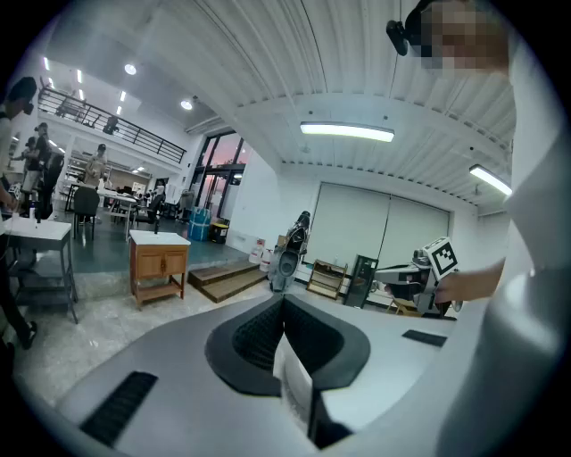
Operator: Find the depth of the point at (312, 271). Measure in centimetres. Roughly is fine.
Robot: roughly 294 cm
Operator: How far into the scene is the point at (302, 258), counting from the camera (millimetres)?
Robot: roughly 3291 mm
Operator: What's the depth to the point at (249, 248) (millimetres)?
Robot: roughly 3490 mm
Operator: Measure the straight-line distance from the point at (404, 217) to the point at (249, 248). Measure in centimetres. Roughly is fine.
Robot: roughly 398 cm
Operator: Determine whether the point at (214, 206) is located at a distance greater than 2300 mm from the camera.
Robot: yes
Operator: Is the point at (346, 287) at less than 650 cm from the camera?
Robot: yes
